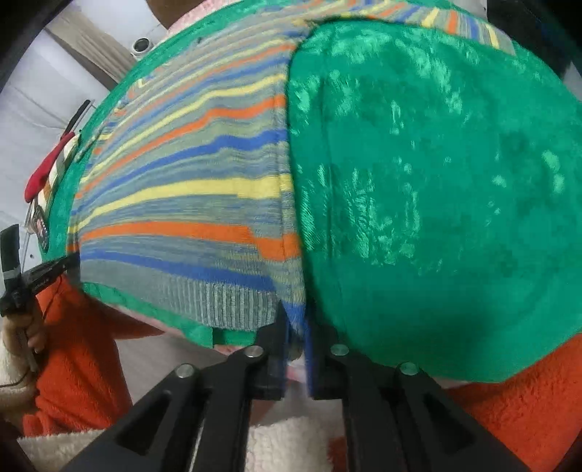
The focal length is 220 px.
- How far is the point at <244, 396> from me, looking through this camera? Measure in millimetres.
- In this image, the depth of the point at <244, 396> is roughly 57 mm.
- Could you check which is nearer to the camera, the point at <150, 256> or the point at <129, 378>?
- In the comparison between the point at <150, 256> and the point at <129, 378>, the closer to the camera is the point at <150, 256>.
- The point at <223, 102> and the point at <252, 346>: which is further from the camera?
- In terms of distance to the camera, between the point at <223, 102> and the point at <252, 346> the larger belongs to the point at <223, 102>.
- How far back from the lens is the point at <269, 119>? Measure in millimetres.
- The distance between the lens and the point at <269, 119> is 119 mm.
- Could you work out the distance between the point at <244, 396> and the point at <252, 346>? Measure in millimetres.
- A string stretched from the point at <244, 396> to the point at <252, 346> would measure 24 mm.
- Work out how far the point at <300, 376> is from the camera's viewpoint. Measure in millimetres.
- The camera sees the point at <300, 376> at a depth of 114 mm.
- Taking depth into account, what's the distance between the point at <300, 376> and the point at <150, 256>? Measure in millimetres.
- Measured in 3D, the distance from the point at <300, 376> to the point at <150, 256> is 123 mm.
